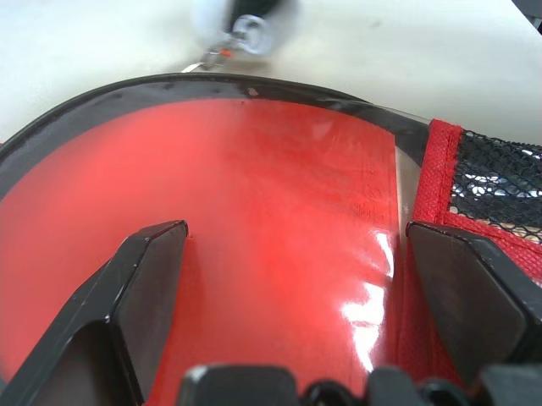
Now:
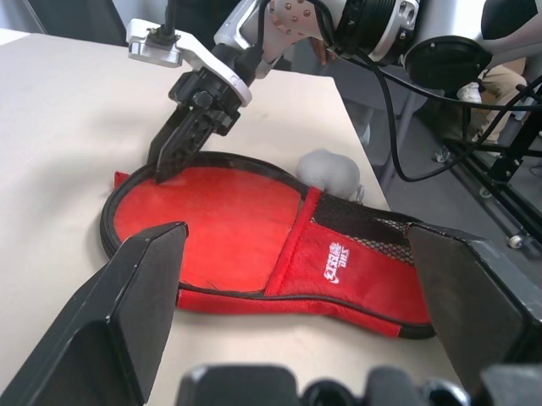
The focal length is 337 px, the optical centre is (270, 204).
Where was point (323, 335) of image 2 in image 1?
out of view
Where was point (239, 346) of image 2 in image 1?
out of view
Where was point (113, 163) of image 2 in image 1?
hidden
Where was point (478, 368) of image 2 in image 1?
on the gripper
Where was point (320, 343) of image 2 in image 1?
out of view
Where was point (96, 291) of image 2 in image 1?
on the gripper
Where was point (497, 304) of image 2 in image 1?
on the gripper
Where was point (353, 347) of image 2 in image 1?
out of view
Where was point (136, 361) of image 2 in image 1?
on the gripper
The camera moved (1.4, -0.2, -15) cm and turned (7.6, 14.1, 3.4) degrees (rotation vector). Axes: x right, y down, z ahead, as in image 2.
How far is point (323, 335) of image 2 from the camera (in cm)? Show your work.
Match in image 1: out of view, so can't triangulate
Depth ~ 22.7 cm
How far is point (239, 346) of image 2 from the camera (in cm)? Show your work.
Match in image 1: out of view, so can't triangulate
Depth ~ 21.3 cm
